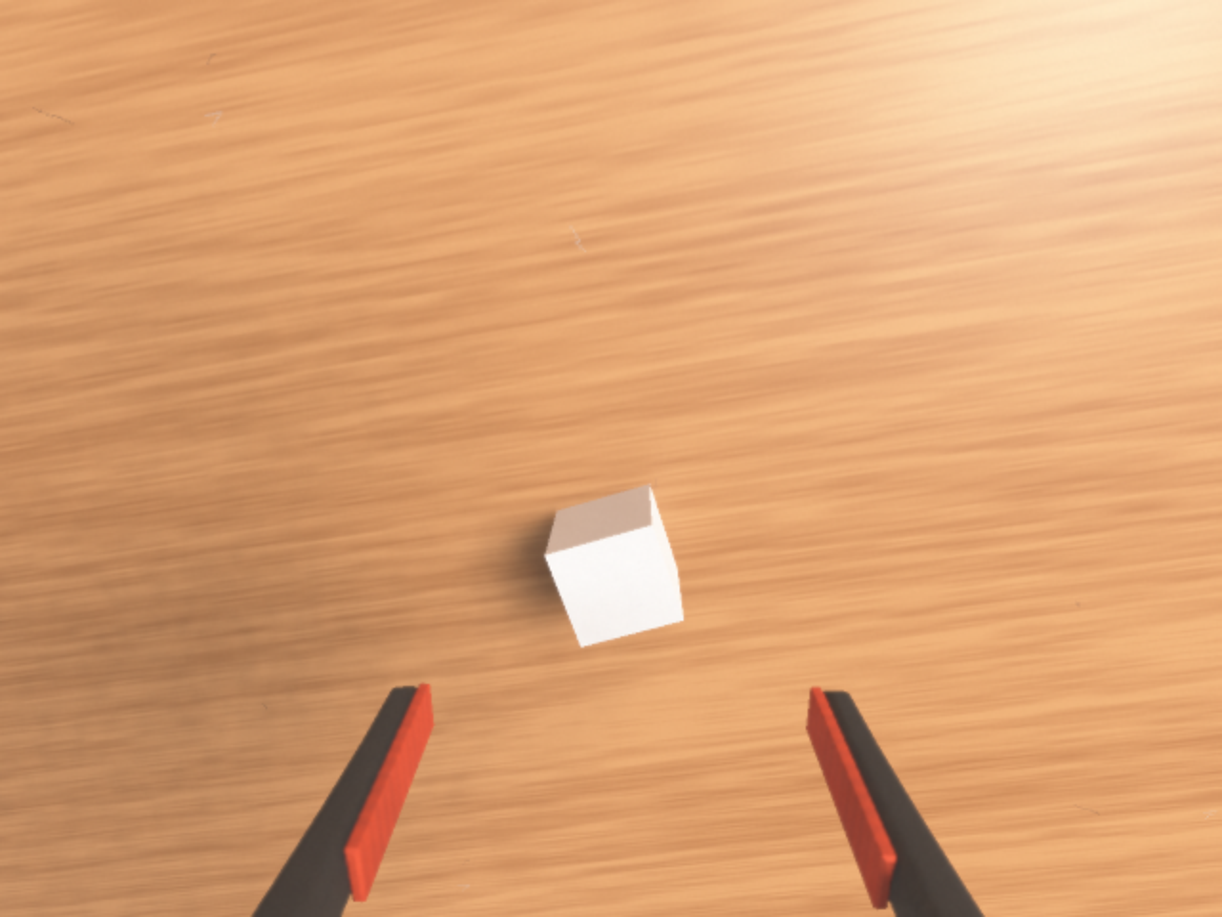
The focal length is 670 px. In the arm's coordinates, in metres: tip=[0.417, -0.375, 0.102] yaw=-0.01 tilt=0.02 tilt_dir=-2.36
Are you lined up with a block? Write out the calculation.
Block: pixel (613, 566)
Where the gripper would land: (623, 581)
Gap right in the picture ≈ -0.002 m
Gap up in the picture ≈ 0.004 m
Picture right, in the arm's axes = (cos(yaw), sin(yaw)) = (cos(-0.01), sin(-0.01)) = (1.000, -0.010)
Picture up, in the arm's axes = (-sin(yaw), cos(yaw)) = (0.010, 1.000)
Move = gap right × picture right + gap up × picture up = -0.002 × (1.000, -0.010) + 0.004 × (0.010, 1.000) = (-0.002, 0.004) m
Goal = tip + move = (0.417, -0.375) + (-0.002, 0.004) = (0.415, -0.371) m
Length of the move = √((-0.002)² + 0.004²) = 0.004 m
Lined up (within 0.02 m)? 0.004 < 0.02, so yes
